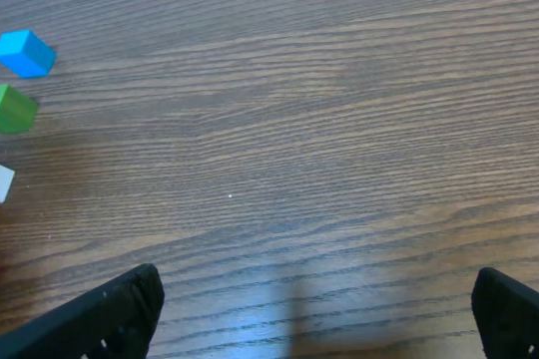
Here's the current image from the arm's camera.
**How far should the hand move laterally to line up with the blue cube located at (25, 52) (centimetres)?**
left 24.8

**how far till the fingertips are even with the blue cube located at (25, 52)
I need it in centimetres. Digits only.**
21.6

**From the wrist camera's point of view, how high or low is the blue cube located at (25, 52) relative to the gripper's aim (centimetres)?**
up 4.1

